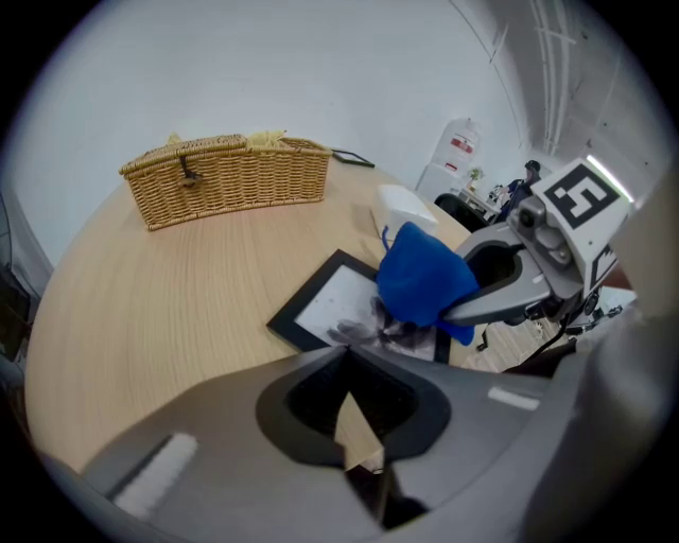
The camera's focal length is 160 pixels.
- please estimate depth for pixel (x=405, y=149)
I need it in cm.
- 96.5 cm.
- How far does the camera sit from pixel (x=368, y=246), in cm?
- 22.5 cm.
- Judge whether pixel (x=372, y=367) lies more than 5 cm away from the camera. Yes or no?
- Yes.
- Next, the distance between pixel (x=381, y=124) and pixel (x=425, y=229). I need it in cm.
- 100.3 cm.
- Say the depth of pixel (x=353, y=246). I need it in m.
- 0.217 m.
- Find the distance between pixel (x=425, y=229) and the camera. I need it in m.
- 0.229 m.
